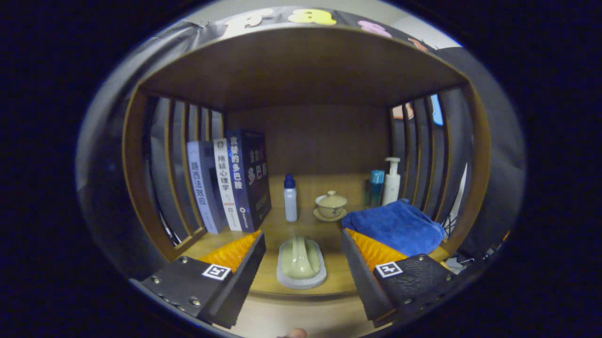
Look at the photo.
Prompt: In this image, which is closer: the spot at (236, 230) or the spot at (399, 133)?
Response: spot at (236, 230)

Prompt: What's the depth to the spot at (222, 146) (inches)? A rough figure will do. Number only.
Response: 11

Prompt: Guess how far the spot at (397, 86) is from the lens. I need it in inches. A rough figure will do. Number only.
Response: 9

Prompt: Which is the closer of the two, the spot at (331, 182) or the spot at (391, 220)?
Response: spot at (391, 220)

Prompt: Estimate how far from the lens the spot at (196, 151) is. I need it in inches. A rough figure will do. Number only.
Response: 10

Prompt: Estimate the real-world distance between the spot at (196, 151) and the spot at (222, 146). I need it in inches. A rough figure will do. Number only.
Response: 2

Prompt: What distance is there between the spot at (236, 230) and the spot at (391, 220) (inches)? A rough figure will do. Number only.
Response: 14

